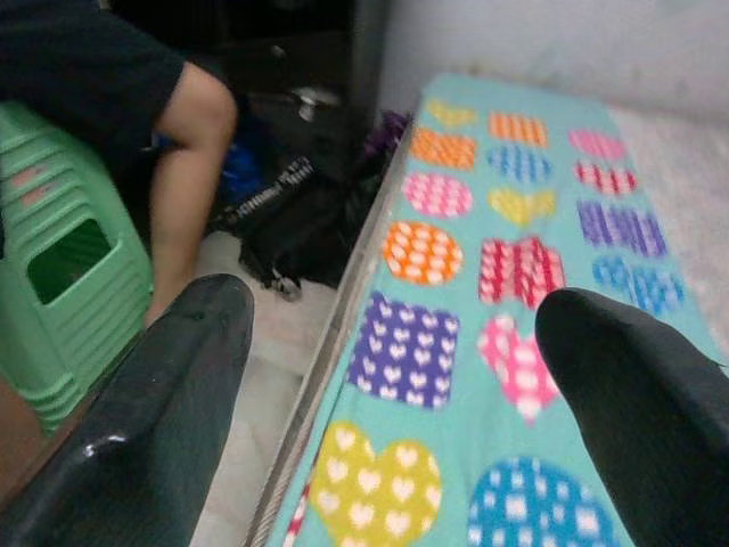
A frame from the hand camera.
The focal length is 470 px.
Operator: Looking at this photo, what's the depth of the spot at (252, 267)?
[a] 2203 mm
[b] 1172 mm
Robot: [b]
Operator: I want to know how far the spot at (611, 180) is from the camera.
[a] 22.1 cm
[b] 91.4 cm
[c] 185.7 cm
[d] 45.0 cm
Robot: [b]
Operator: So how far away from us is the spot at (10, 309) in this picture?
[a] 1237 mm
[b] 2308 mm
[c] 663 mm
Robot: [c]
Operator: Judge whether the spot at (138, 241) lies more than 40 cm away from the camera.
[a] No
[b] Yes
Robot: [b]
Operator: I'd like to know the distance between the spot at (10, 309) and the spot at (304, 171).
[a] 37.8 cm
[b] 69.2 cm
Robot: [b]
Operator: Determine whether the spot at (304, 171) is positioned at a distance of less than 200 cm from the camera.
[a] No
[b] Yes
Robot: [b]
